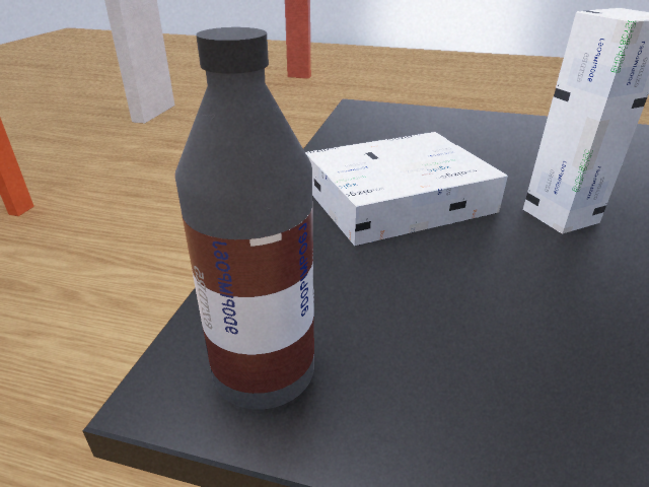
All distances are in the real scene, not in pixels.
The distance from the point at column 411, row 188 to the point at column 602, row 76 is 6.9 inches.
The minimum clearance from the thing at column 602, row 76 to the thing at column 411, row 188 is 1.1 inches.
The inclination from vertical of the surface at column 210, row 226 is 0°.
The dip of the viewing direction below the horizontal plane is 34°.
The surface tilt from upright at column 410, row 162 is 90°.
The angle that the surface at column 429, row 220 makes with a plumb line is 0°.
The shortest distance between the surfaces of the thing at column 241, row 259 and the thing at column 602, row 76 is 11.1 inches.
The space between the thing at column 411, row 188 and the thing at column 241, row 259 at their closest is 4.9 inches.
